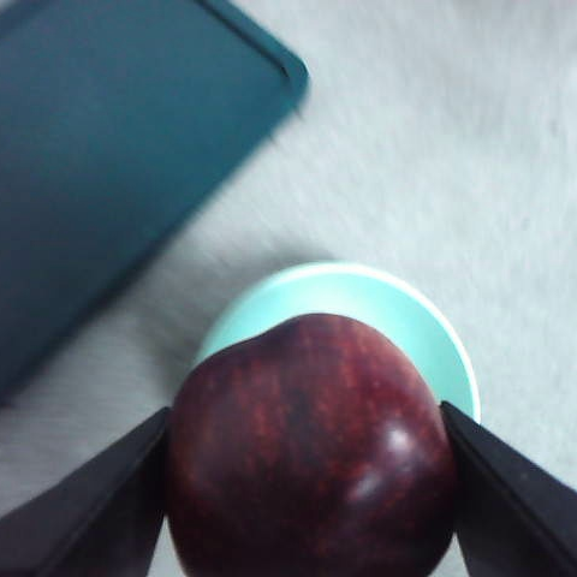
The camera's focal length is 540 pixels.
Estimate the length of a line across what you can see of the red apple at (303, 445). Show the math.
Actual size ≈ 5.1 cm
Opposite edges: (170, 445), (448, 445)
Size in the image = 448 - 170 = 278 px
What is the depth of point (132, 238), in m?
0.281
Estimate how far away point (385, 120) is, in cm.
33.0
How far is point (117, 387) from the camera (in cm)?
26.3
